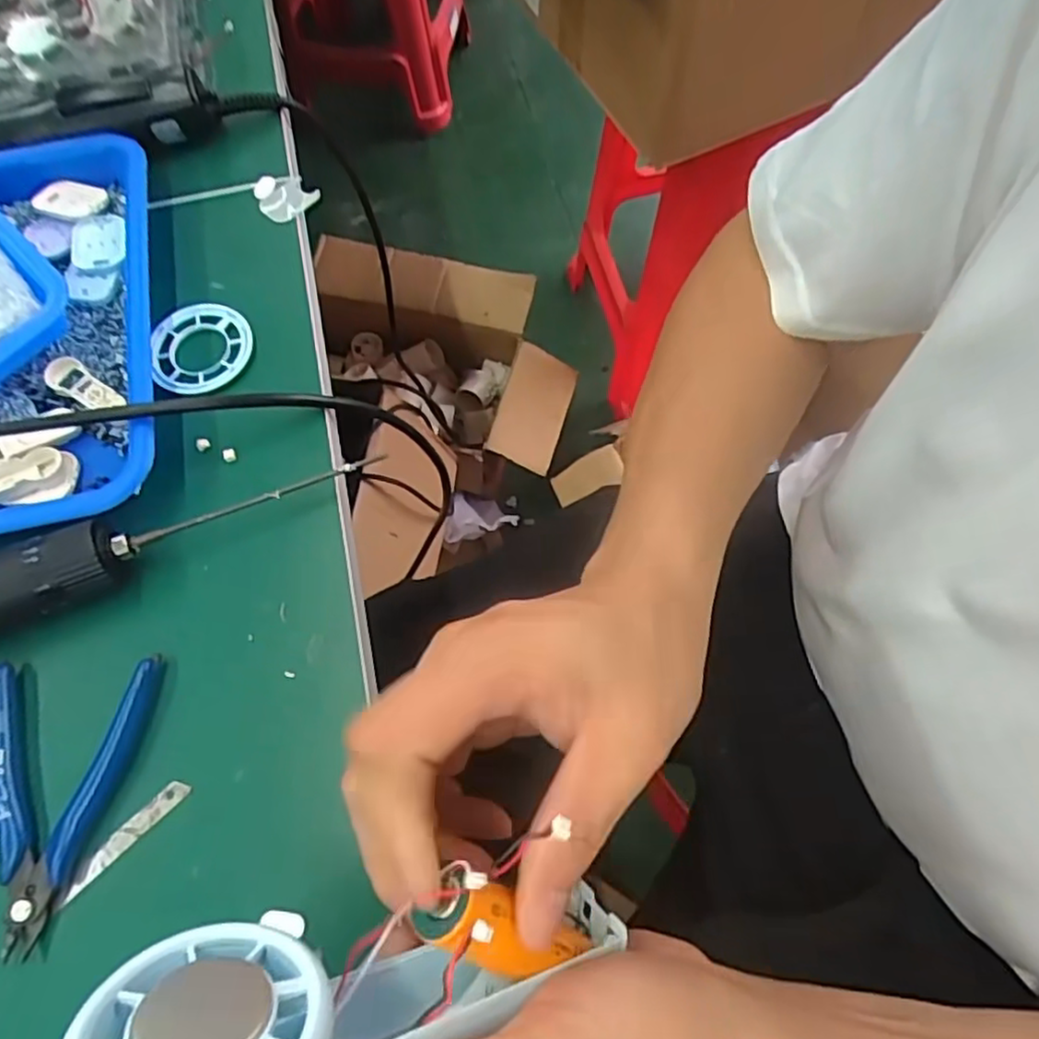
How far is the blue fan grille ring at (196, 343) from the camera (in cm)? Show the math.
Edges: (151, 347), (254, 347)
Actual size ≈ 5.8 cm
Size in the image = 254 − 151 = 103 px
Focal length ≈ 690 px
Depth = focal length × actual size / size in the image = 690 × 5.8 / 103 = 38.9 cm
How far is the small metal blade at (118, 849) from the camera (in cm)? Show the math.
Edges: (54, 911), (190, 787)
Actual size ≈ 7.8 cm
Size in the image = √((190 − 54)² + (911 − 787)²) = 184 px
Depth = focal length × actual size / size in the image = 690 × 7.8 / 184 = 29.2 cm
